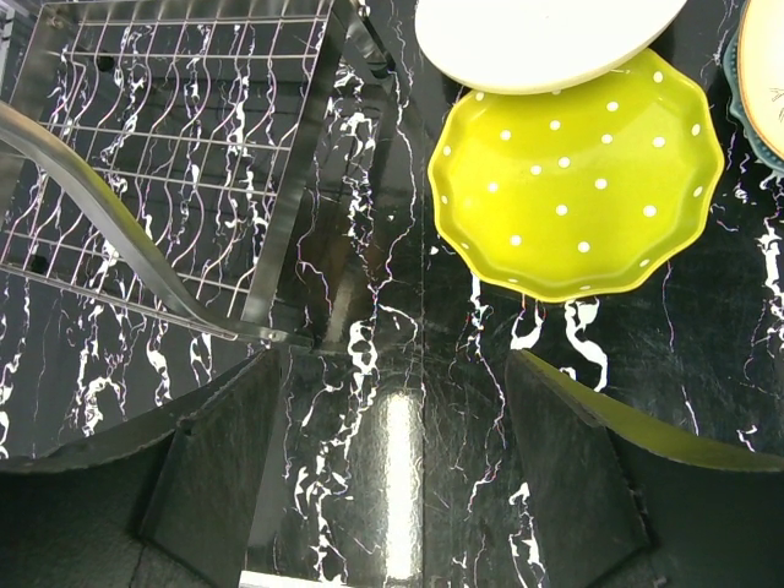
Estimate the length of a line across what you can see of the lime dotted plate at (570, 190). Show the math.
Real span ≈ 19.1 cm
Edge pixels: (435, 218), (720, 150)
Apparent span = √((720 − 435)² + (218 − 150)²) = 293 px
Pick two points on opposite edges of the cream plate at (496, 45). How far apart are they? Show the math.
Real span ≈ 15.3 cm
Edge pixels: (422, 47), (643, 47)
Apparent span = 643 − 422 = 221 px
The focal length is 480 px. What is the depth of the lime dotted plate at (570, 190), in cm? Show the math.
Depth = focal length × real span ÷ apparent span = 480 × 19.1 ÷ 293 = 31.3 cm
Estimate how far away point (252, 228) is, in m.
0.451
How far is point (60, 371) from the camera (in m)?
0.505
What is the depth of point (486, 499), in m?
0.337
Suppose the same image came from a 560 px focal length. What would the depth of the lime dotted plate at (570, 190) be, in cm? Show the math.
Depth = focal length × real span ÷ apparent span = 560 × 19.1 ÷ 293 = 36.5 cm
